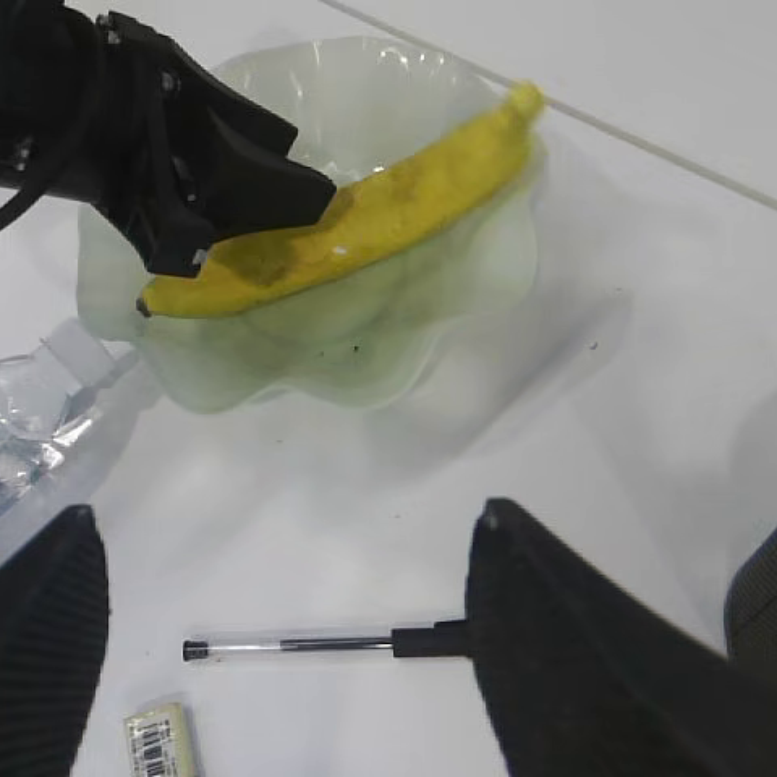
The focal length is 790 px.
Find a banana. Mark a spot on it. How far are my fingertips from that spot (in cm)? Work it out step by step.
Where the fingertips would meet: pixel (280, 524), depth ≈ 12.1 cm
Banana: pixel (405, 203), depth ≈ 36.4 cm
Forward = object depth - fingertip depth = 36.4 - 12.1 = 24.3 cm
Right of the fingertips ≈ 5.5 cm
Down from the fingertips ≈ -9.6 cm
Distance = √(forward² + right² + down²) = √(24.3² + 5.5² + (-9.6)²) = 26.7 cm
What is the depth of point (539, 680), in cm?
9.1
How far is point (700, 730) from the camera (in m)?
0.064
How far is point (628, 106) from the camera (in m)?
0.420
